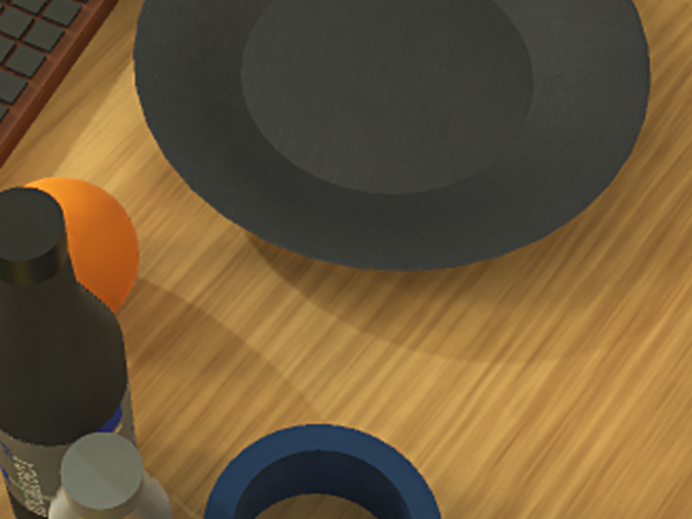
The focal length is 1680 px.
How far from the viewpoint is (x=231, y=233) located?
2.751 ft

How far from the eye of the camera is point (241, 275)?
827mm

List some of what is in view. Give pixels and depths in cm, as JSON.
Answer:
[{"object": "plate", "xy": [391, 66], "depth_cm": 89.2}]

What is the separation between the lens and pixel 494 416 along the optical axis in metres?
0.796

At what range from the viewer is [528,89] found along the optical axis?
0.888 m
